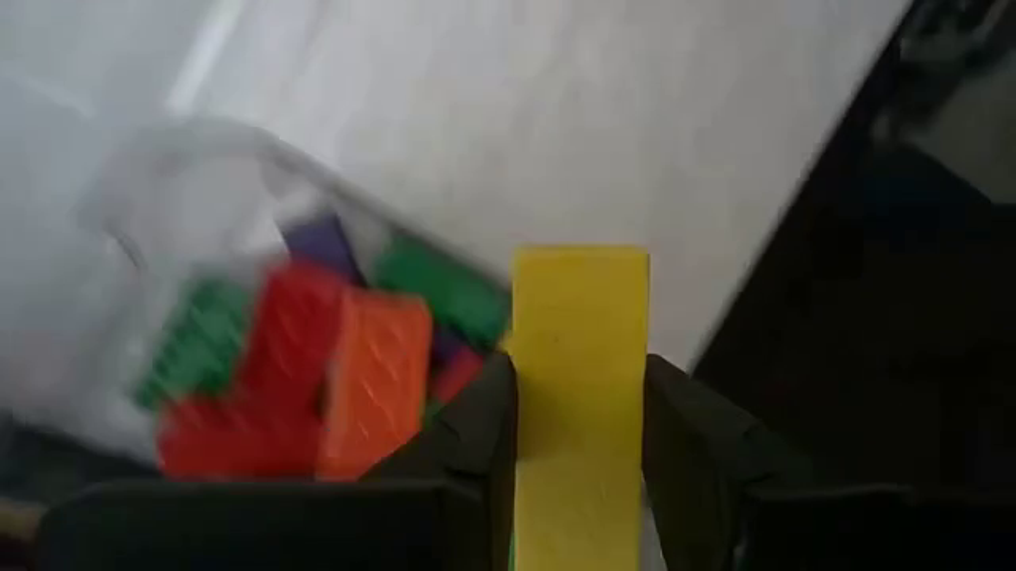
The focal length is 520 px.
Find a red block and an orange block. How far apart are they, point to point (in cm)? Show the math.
Red block: at (291, 343), depth ≈ 21.9 cm
Orange block: at (378, 367), depth ≈ 20.6 cm
Difference in the image plane ≈ 4.2 cm
Depth difference = 21.9 - 20.6 = 1.3 cm
Total distance = √(difference in the image plane² + depth difference²) = √(4.2² + 1.3²) = 4.4 cm
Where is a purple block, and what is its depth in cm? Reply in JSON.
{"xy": [315, 238], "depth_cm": 23.2}
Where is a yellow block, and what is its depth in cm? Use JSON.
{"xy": [580, 286], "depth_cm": 9.6}
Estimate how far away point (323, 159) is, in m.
0.24
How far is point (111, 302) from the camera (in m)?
0.23
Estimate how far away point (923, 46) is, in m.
0.29
